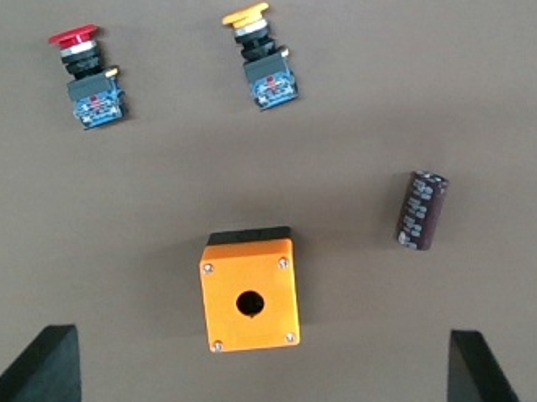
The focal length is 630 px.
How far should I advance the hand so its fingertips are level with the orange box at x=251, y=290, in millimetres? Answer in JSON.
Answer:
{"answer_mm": 318}
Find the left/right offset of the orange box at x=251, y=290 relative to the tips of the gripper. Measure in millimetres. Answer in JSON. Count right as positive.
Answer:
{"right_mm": -33}
